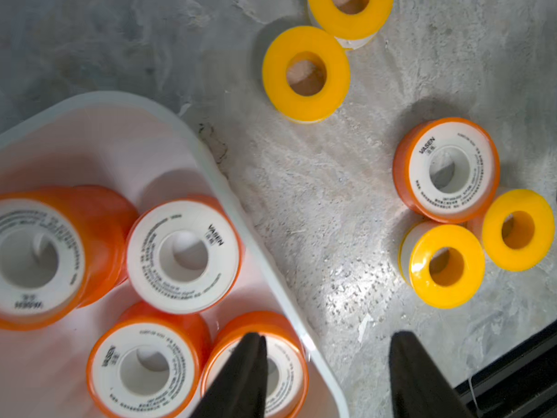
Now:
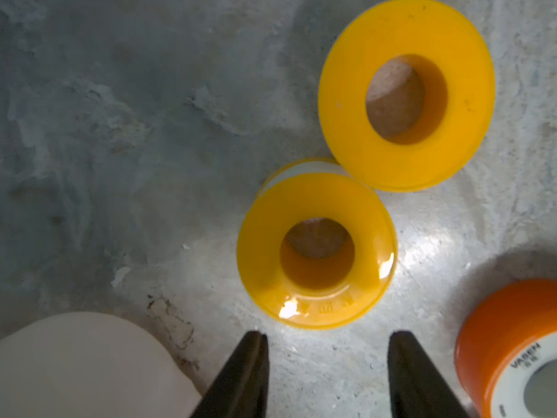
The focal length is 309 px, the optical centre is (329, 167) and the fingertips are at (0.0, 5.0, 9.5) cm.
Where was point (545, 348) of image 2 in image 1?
[438, 141]
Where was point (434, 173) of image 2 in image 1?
[368, 29]
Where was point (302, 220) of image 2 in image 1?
[298, 54]
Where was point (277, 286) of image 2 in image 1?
[283, 90]
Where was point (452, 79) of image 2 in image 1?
out of view
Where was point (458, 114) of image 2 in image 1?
out of view
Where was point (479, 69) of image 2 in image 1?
out of view
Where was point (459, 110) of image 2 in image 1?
out of view
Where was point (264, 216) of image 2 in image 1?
[277, 49]
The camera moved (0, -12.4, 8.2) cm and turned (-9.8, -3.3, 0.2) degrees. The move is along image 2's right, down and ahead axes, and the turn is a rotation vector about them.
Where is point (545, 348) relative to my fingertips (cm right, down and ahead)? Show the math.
Match in image 1: (438, 141)
Lens distortion: small
With the camera's turn undone = (438, 141) rotated by (9.8, 3.3, -0.2) degrees = (462, 85)
Parallax in y = 85 - 348 = -263 px
Pixels from centre = 85 - 167 = -82 px
Depth = (focal length · move down - pixels from centre · move ahead) / parallax = (309 · (-12.4) - (-82) · 8.2) / (-263) = (-3831.6 - (-672.4)) / (-263) = -3159.2 / (-263) = 12.0 cm
Right of the camera ≈ 8.5 cm
Down from the camera ≈ 6.6 cm
From the fingertips = (right, down, depth) - fingertips = (8.5, 6.6, 12.0) - (0.0, 5.0, 9.5) = (8.5, 1.6, 2.5) cm
Between the fingers? no
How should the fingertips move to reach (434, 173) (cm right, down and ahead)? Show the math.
Match in image 1: (368, 29)
Lens distortion: small, but non-square pixels can throw off triangulation
Depth by eye ≈ 10.9 cm
Right of the camera = (x - centre x) · depth / focal length = (434 - 329) · 10.9 / 309 = 3.7 cm
Down from the camera = (y - centre y) · depth / focal length = (173 - 167) · 10.9 / 309 = 0.2 cm
From the fingertips = (right, down, depth) - fingertips = (3.7, 0.2, 10.9) - (0.0, 5.0, 9.5) = (3.7, -4.8, 1.4) cm
Between the fingers? no
